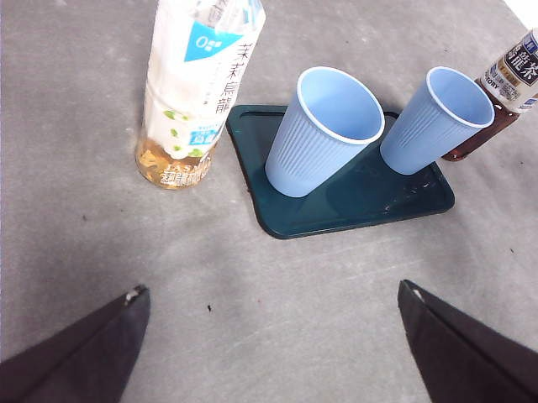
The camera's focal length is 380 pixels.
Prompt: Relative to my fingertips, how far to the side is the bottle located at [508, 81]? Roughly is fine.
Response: My estimate is 10 inches to the right.

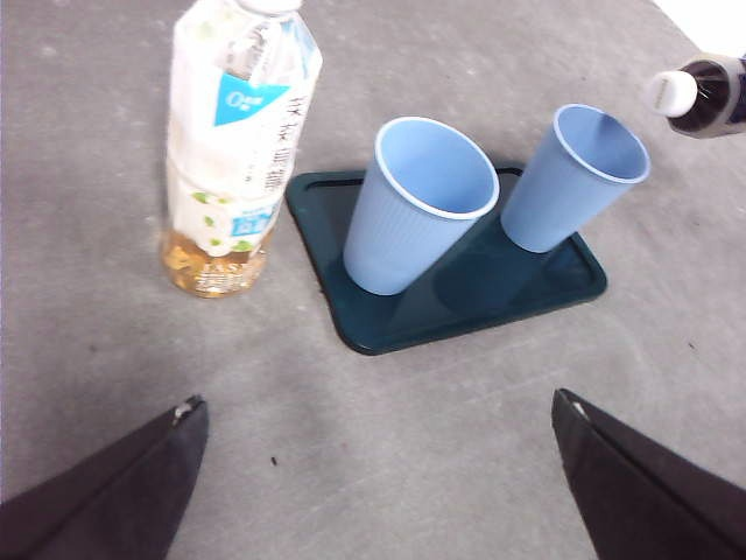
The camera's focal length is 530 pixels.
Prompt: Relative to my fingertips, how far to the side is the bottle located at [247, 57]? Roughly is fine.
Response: My estimate is 2 inches to the left.

